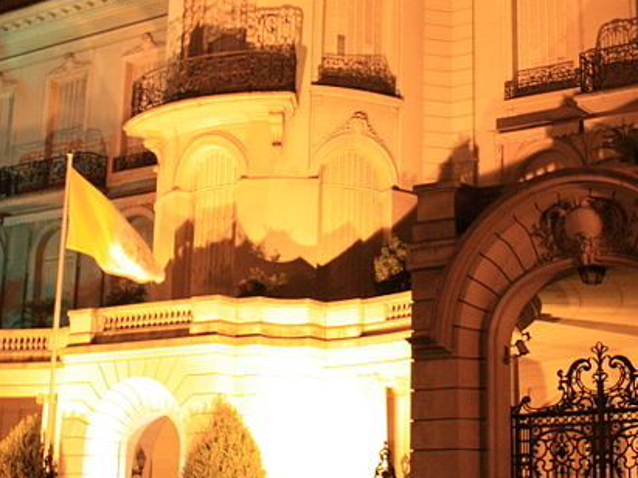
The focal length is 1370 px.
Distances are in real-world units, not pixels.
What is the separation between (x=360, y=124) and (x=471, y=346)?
16.0 m

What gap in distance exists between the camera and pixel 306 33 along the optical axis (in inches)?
1355

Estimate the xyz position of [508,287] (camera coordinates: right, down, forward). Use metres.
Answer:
(2.55, 0.66, 18.44)

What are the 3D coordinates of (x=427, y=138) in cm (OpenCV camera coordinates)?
(277, -256, 3489)

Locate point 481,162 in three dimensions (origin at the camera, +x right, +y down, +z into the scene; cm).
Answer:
(409, -192, 3422)

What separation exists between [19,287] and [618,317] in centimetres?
2526

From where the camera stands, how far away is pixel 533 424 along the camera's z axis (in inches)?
730

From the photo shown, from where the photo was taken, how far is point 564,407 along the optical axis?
18352 millimetres

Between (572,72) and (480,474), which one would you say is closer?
(480,474)

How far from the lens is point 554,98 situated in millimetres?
32926

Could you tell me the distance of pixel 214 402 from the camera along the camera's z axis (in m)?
30.1

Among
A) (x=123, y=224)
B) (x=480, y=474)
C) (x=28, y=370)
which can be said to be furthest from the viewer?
(x=28, y=370)

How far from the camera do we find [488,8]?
35217 millimetres

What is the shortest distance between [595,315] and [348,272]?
11.6m

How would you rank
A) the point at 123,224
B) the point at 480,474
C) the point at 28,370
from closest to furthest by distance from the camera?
the point at 480,474 < the point at 123,224 < the point at 28,370

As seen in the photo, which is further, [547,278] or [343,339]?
[343,339]

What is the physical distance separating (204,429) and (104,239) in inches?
185

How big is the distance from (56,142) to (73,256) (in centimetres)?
397

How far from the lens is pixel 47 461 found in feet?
91.6

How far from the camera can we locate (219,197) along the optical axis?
34.3 metres

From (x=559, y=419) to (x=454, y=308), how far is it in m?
2.05

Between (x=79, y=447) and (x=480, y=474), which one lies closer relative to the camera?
(x=480, y=474)

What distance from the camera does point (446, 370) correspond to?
731 inches
